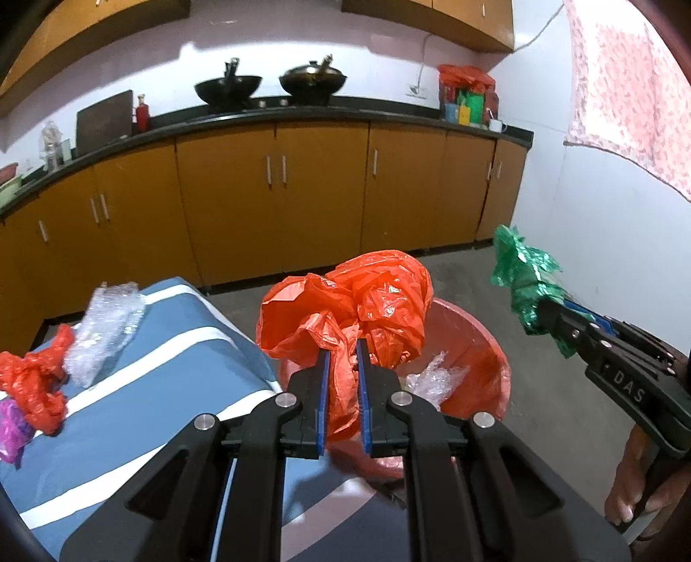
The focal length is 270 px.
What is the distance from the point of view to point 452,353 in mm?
394

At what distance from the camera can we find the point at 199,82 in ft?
3.189

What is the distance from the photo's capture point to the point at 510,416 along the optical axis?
26.98 inches

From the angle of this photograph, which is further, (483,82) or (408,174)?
(483,82)

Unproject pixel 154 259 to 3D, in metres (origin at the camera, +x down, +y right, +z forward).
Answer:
(-0.092, -0.809, 0.917)

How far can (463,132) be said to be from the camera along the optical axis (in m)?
1.092

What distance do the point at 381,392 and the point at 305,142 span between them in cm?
101.9

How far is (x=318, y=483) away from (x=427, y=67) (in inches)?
81.70

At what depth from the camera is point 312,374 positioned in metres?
0.088

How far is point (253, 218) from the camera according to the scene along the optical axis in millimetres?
1011

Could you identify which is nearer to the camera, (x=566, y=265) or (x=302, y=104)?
(x=302, y=104)

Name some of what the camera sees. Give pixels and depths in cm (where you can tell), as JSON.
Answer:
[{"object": "purple bag", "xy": [11, 429]}, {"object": "red trash basin", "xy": [484, 341], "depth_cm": 33.5}, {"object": "crumpled orange plastic bag", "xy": [359, 311], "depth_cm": 11.6}]

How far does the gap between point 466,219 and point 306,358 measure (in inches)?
61.06

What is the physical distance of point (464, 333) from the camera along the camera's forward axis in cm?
37.2

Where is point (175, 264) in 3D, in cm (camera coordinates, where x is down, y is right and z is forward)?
(-6.9, -72.9, 97.5)

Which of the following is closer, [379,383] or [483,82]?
[379,383]

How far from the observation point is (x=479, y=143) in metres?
1.153

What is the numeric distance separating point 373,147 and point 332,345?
1086 mm
